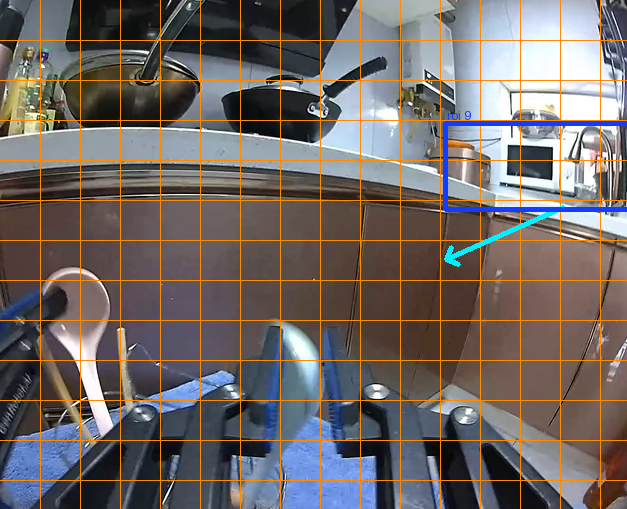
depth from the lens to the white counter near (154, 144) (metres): 0.286
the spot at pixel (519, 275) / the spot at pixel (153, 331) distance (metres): 0.960
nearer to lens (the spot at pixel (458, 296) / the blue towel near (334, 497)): blue towel near (334, 497)
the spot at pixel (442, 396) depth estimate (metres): 0.968
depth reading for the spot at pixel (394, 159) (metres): 1.307
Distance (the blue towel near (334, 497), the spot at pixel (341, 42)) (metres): 1.402
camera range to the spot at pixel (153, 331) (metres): 0.339
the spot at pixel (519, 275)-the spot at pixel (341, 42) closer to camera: spot at pixel (519, 275)
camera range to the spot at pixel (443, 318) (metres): 0.774
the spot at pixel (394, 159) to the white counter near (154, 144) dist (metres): 1.211
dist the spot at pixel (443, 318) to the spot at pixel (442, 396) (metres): 0.433
